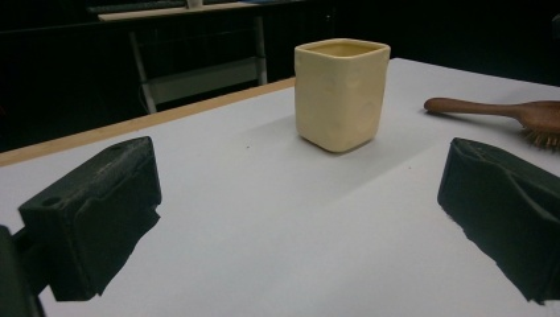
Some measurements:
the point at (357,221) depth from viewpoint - 24.0cm
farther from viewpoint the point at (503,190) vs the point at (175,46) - The point at (175,46)
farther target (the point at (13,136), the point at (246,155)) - The point at (13,136)
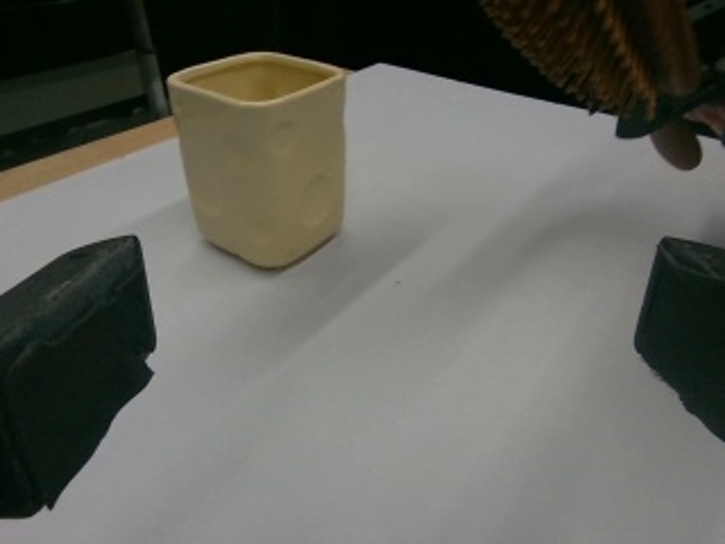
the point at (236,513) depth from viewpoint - 19.3cm
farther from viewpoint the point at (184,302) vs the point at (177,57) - The point at (177,57)
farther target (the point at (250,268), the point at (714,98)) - The point at (250,268)
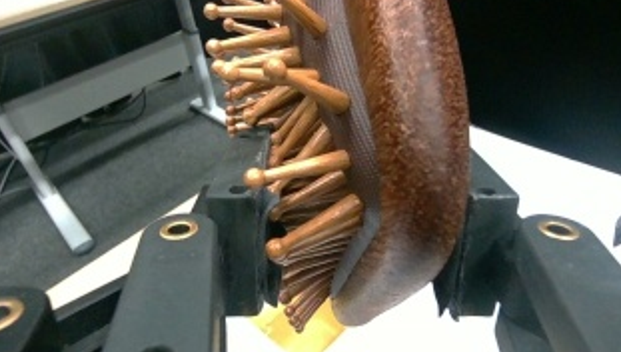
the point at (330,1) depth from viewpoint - 8.6cm
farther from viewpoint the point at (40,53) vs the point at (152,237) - The point at (40,53)
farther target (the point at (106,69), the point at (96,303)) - The point at (106,69)
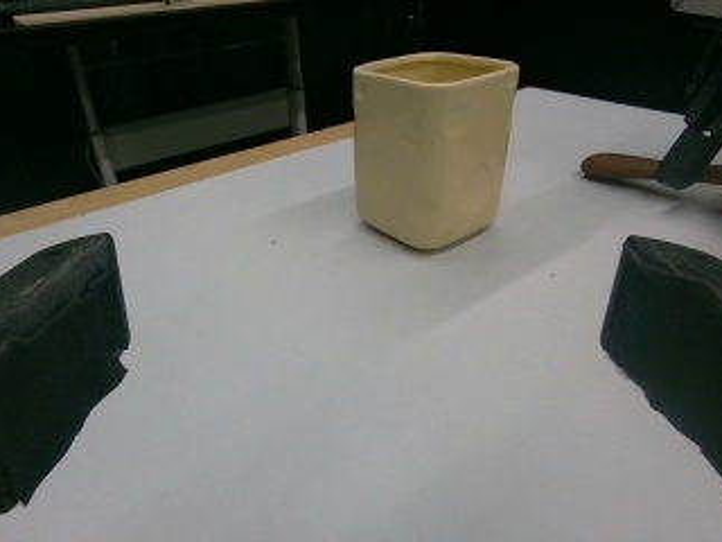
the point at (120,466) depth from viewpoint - 19.2cm
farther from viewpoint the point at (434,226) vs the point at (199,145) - The point at (199,145)
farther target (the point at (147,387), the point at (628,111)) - The point at (628,111)
